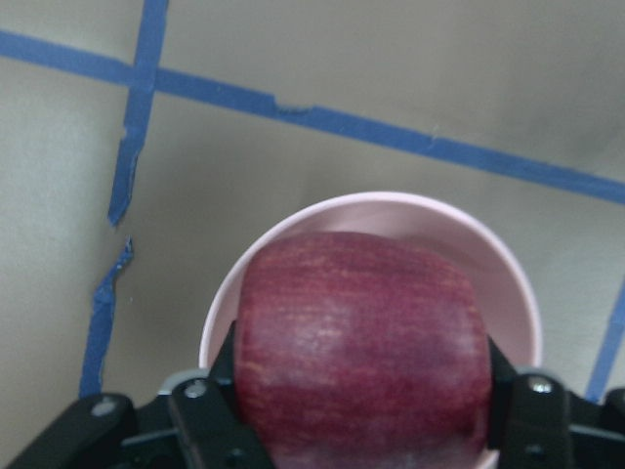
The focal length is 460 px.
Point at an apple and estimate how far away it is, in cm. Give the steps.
Location: (363, 362)
Edge pixels: (234, 350), (487, 350)
Apparent size = 487 - 234 = 253 px
Actual size ≈ 6.6 cm
Depth = focal length * actual size / apparent size = 460 * 6.6 / 253 = 12.0 cm
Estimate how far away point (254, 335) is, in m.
0.12
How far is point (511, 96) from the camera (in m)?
0.21
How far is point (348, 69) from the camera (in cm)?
20.0
